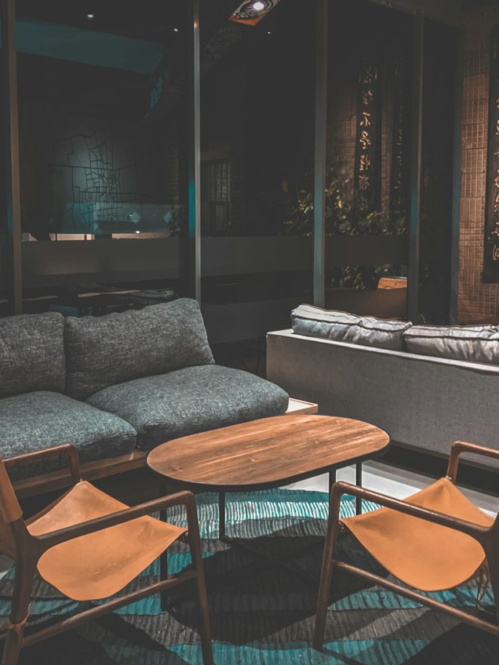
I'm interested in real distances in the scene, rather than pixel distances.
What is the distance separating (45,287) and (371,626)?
267cm

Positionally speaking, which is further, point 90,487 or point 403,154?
point 403,154

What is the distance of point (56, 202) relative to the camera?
4.18 metres

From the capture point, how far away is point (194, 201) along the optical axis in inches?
187

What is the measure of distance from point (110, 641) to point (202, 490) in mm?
568

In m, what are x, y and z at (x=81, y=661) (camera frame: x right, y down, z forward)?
(-0.53, 1.04, 2.32)

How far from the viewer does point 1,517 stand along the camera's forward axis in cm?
184

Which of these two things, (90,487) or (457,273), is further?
(457,273)

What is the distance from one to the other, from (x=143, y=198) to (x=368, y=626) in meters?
3.02

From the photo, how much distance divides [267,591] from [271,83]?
3.95 m

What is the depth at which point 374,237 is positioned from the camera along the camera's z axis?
6353 millimetres

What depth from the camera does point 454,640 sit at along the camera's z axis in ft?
8.05

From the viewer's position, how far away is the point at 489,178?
6.99 meters

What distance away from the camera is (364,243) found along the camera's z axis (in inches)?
246

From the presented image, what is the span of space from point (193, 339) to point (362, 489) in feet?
7.77

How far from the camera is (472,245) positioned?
23.7 ft

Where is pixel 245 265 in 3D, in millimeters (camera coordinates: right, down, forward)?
(-32, -497, 5188)

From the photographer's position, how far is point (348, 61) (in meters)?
6.05

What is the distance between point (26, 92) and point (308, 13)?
8.61 ft

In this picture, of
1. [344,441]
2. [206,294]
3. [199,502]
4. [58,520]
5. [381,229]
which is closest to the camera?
[58,520]

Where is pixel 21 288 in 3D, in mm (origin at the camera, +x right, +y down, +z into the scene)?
(-1314, -259, 4067)

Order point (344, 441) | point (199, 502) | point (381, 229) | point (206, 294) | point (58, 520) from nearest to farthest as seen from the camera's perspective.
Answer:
point (58, 520)
point (344, 441)
point (199, 502)
point (206, 294)
point (381, 229)

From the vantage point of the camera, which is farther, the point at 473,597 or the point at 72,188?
the point at 72,188
